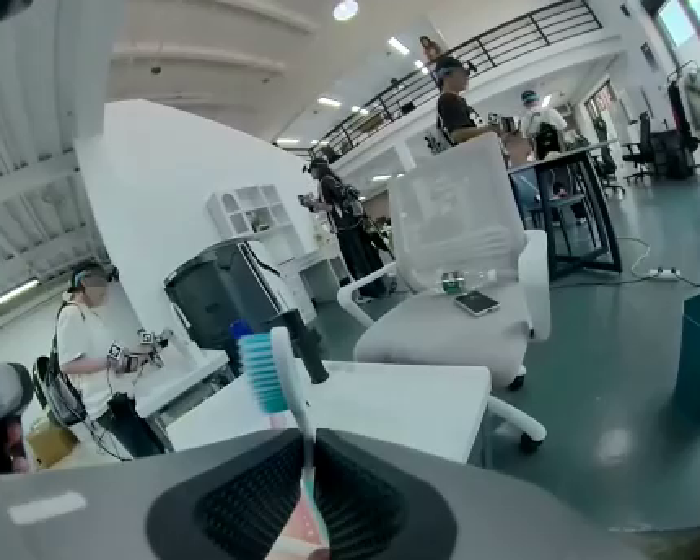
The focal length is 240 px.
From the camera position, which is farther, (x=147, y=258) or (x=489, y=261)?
(x=147, y=258)

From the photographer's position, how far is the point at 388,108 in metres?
5.066

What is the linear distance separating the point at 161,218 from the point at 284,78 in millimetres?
5344

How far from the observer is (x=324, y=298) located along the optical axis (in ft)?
11.212

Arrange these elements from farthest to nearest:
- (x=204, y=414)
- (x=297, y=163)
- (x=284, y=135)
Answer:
(x=284, y=135), (x=297, y=163), (x=204, y=414)

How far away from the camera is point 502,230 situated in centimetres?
67.3

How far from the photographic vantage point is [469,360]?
464mm

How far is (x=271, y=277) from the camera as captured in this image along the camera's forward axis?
5.458ft

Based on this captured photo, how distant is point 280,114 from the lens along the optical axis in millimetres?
5854

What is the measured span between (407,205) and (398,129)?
5.049 m

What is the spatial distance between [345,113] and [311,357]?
6.832 meters

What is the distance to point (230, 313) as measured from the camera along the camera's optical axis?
1357 mm

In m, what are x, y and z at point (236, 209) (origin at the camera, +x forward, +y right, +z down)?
(2.727, -1.337, -0.884)

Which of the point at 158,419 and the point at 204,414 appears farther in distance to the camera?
the point at 158,419

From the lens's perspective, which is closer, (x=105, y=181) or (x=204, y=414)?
(x=204, y=414)

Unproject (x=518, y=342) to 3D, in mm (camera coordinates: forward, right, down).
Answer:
(461, 353, 121)

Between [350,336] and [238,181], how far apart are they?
2513 mm

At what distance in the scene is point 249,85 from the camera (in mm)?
5140

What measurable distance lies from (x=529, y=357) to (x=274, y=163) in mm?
3953

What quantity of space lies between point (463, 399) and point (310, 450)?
0.997 ft

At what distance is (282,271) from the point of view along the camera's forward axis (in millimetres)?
2722

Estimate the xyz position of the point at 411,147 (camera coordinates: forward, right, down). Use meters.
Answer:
(5.110, 1.375, -2.884)

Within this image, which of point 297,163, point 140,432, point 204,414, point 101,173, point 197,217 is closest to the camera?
point 204,414
